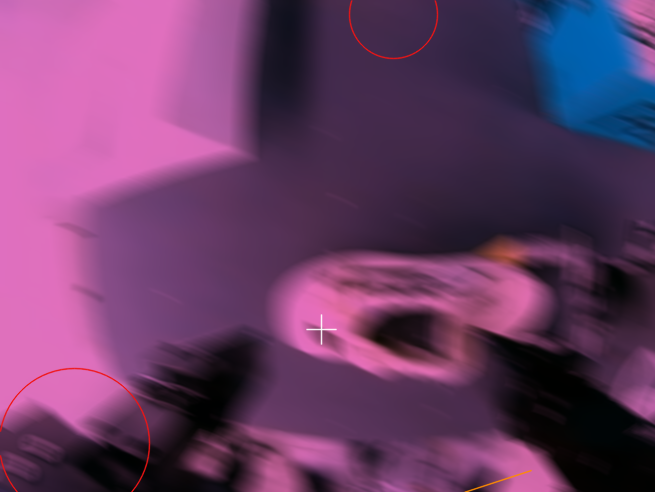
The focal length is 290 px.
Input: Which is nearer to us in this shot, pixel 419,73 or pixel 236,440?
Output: pixel 419,73
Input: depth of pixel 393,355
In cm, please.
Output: 22.1 centimetres
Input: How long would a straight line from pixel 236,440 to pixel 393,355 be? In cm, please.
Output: 155.9 centimetres
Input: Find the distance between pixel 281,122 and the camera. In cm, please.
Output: 31.0 centimetres
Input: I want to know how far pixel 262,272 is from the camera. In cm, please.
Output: 33.1 centimetres
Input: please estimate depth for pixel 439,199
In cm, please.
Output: 27.8 centimetres
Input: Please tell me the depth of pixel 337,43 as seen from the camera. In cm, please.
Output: 28.6 centimetres
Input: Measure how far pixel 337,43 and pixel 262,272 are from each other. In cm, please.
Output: 28.7 centimetres
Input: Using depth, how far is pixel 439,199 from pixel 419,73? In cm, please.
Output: 14.6 centimetres
